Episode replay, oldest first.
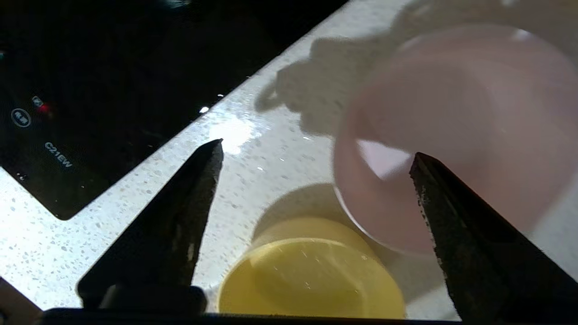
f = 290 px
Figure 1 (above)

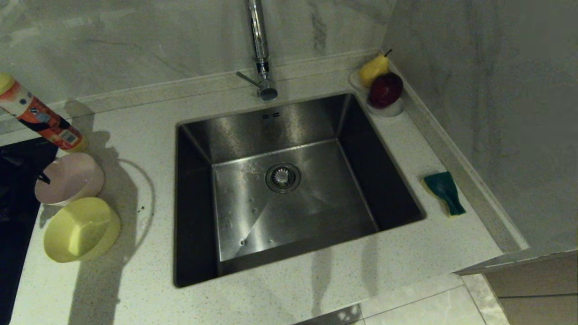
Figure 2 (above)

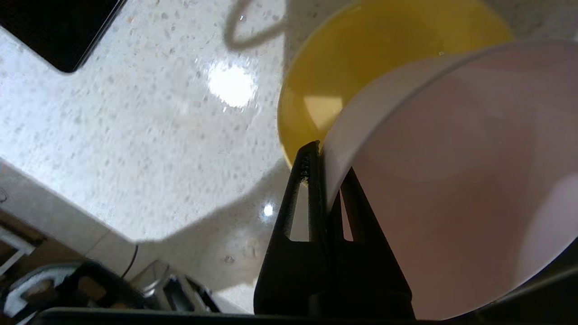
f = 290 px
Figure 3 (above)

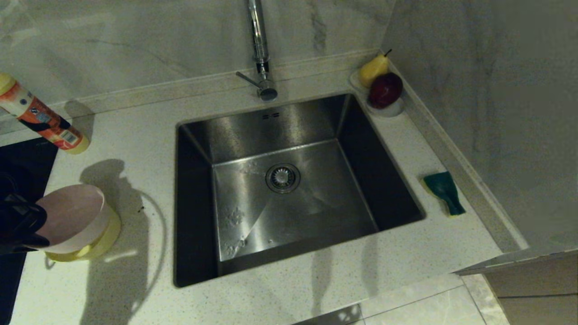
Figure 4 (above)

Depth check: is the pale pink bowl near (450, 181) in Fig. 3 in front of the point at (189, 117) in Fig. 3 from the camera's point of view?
Yes

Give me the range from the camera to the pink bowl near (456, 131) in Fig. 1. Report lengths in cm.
Looks like 18.9cm.

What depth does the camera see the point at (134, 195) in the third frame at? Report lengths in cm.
I'd estimate 23.5cm.

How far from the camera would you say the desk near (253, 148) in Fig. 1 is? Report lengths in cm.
It's roughly 19.9cm from the lens.

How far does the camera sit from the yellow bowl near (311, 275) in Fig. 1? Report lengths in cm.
It's roughly 23.1cm from the lens.

